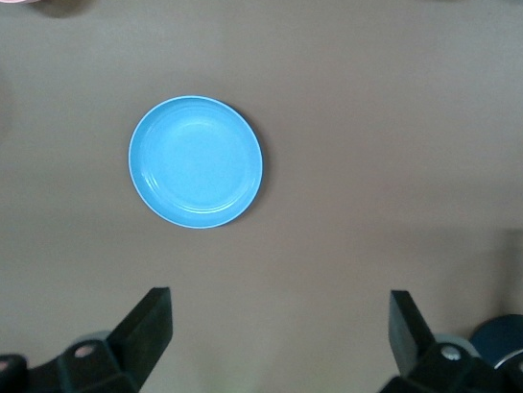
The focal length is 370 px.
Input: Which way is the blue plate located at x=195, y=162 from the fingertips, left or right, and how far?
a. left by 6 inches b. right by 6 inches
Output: a
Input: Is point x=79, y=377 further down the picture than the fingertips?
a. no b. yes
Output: b
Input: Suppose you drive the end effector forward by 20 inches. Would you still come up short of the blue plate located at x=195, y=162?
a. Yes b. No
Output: b
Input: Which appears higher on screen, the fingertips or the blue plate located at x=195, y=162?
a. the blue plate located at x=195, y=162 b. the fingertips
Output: a
